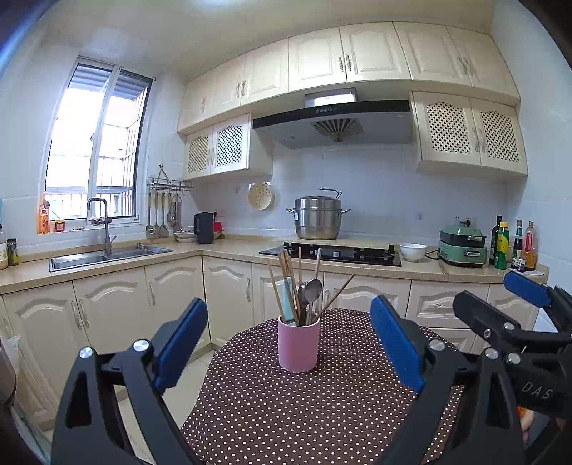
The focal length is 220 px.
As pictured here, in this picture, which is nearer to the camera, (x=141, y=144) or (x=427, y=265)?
(x=427, y=265)

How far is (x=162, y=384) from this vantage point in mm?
60

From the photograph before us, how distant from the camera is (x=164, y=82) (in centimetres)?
138.3

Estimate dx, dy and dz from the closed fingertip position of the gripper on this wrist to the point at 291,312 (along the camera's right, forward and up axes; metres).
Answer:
(0.008, 0.293, -0.112)

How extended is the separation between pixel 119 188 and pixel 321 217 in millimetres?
1560

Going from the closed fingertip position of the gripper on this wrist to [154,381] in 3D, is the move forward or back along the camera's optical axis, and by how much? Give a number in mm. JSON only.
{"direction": "back", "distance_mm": 72}

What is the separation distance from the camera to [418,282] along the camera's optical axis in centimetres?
80.5

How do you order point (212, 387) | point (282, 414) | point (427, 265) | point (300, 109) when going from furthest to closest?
point (300, 109) → point (427, 265) → point (212, 387) → point (282, 414)

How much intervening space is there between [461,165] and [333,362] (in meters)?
1.189

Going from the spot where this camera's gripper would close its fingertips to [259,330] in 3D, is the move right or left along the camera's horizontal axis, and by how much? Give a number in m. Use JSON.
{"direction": "left", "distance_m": 0.075}

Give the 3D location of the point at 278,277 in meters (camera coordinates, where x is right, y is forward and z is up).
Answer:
(-0.049, 1.111, -0.193)

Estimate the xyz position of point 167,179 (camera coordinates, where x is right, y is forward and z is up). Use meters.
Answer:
(-1.031, 1.637, 0.517)

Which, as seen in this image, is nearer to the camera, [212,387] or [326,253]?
[212,387]

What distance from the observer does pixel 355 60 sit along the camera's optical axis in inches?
36.11

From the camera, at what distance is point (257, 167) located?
1.533 m

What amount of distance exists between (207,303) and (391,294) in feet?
3.748

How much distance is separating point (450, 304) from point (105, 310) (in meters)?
1.583

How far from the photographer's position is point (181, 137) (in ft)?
5.546

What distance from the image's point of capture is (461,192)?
109.3 cm

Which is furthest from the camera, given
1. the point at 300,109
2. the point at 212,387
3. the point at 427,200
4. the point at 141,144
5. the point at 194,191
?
the point at 194,191

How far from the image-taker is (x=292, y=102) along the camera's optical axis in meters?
1.251

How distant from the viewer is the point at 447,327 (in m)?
0.748

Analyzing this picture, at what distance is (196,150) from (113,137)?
0.786 m

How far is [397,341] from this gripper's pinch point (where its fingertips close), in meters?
0.070

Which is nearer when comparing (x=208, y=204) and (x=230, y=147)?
(x=230, y=147)

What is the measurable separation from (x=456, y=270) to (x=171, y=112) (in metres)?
2.355

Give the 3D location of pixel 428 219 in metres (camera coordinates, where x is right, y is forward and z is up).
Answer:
(0.927, 1.229, 0.130)
